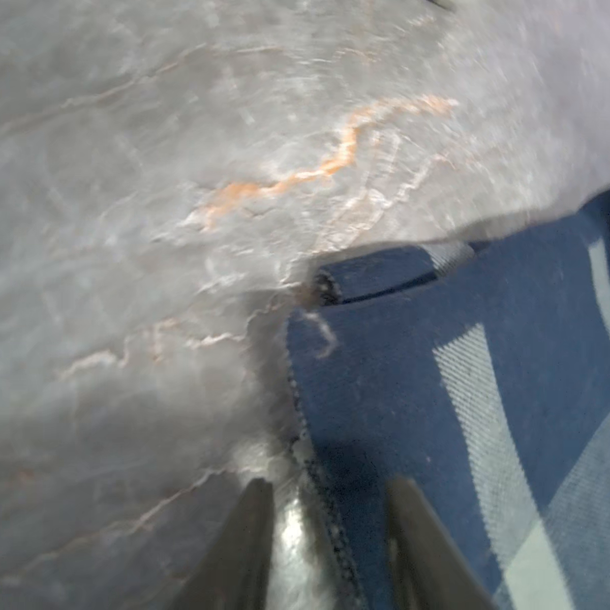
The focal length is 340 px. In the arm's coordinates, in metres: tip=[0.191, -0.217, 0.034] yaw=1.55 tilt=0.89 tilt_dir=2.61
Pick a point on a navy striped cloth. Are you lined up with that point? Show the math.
Navy striped cloth: at (490, 373)
Spot straight below the gripper: (289, 480)
Offset right in the picture ≈ 0.076 m
Offset up in the picture ≈ 0.034 m
Picture right, in the arm's axes = (cos(yaw), sin(yaw)) = (cos(1.55), sin(1.55)) = (0.021, 1.000)
Picture up, in the arm's axes = (-sin(yaw), cos(yaw)) = (-1.000, 0.021)
Move = offset right × picture right + offset up × picture up = 0.076 × (0.021, 1.000) + 0.034 × (-1.000, 0.021) = (-0.032, 0.077) m
Goal = tip + move = (0.191, -0.217) + (-0.032, 0.077) = (0.159, -0.140) m
Length of the move = √((-0.032)² + 0.077²) = 0.083 m
Lined up (within 0.02 m)? 0.083 ≥ 0.02, so no
